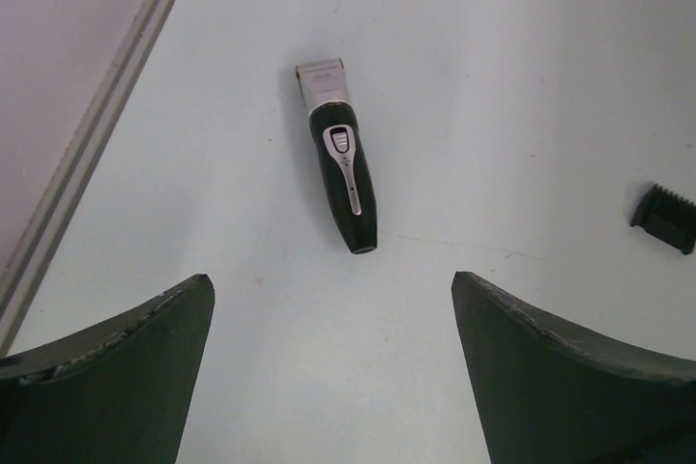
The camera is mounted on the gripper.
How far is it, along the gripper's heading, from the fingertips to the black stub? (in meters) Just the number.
0.152

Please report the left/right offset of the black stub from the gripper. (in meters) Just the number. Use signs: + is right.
0.282

